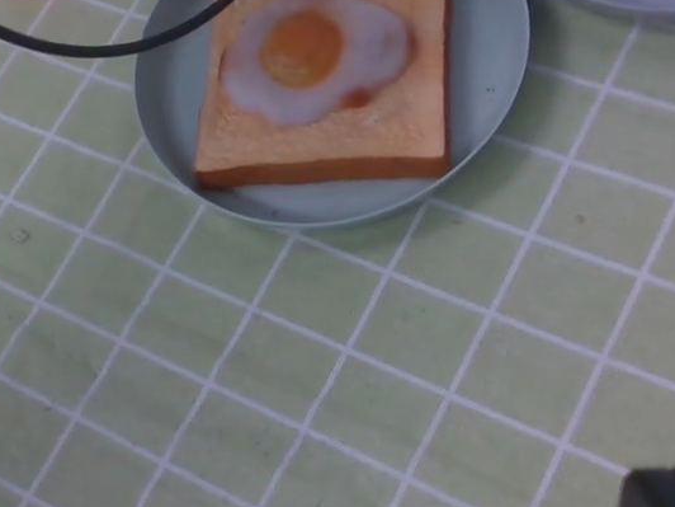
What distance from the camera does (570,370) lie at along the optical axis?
18.53 inches

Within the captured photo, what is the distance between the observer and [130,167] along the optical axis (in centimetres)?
55.3

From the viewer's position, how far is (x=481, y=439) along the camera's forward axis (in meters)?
0.464

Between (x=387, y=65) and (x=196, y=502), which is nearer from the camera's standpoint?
(x=196, y=502)

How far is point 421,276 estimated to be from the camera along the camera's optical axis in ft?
1.641

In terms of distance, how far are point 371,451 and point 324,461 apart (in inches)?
0.78

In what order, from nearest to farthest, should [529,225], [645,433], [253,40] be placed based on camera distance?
[645,433] → [529,225] → [253,40]

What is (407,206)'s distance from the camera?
514mm

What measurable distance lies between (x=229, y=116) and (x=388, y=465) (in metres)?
0.176

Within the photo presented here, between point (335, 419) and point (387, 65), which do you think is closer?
point (335, 419)

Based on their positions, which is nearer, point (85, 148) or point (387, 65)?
point (387, 65)

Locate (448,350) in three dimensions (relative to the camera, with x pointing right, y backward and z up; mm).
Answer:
(46, -483, -40)

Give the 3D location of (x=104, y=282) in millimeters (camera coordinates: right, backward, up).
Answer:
(-108, -527, -14)

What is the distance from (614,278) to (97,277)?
229 millimetres

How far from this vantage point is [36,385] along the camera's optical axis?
50.9 centimetres

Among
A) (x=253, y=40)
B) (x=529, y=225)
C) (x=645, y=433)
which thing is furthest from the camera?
(x=253, y=40)

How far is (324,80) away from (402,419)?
6.19 inches

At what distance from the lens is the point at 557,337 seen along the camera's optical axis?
1.569 feet

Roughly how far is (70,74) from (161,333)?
0.160 metres

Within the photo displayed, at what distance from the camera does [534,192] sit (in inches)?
20.02

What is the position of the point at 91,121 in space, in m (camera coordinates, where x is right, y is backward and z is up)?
(-0.123, -0.569, 0.066)

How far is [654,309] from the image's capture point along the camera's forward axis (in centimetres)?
47.7

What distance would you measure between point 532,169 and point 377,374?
0.115 metres
